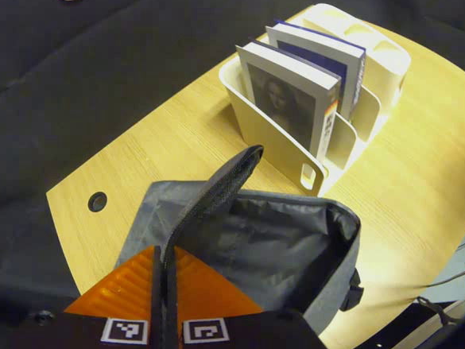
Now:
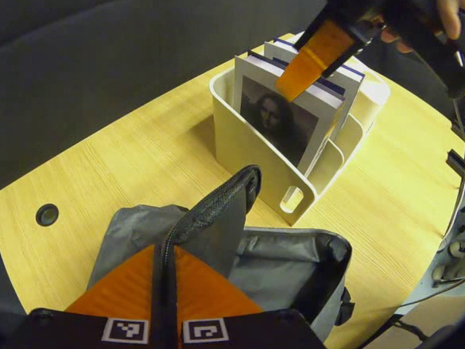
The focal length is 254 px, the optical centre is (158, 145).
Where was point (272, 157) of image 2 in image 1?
[281, 136]
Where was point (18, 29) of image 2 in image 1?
[44, 50]
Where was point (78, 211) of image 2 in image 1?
[123, 196]
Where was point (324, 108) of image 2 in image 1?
[318, 89]
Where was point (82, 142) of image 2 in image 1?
[124, 135]
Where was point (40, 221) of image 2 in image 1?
[91, 208]
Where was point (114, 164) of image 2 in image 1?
[153, 152]
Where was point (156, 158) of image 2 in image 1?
[189, 142]
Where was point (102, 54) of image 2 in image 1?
[125, 57]
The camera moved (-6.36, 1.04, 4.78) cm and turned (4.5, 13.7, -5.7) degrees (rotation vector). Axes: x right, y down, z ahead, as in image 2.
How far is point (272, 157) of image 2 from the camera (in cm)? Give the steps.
Same point in image 1: (281, 136)
Lens distortion: too large to triangulate
Depth by eye ≈ 33.6 cm
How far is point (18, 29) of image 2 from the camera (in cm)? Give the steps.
Same point in image 1: (44, 50)
Lens distortion: too large to triangulate
Depth by eye ≈ 30.6 cm
